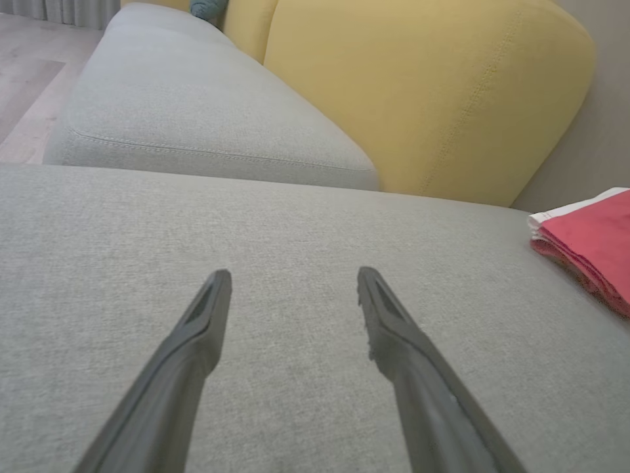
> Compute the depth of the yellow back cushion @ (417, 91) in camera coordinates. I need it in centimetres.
63.7 cm
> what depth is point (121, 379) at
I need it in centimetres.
12.7 cm
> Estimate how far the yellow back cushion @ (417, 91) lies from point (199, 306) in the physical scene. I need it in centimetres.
66.5 cm
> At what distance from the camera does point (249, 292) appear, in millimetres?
191 mm
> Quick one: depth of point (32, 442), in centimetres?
10.0 cm
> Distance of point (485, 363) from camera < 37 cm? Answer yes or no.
Yes
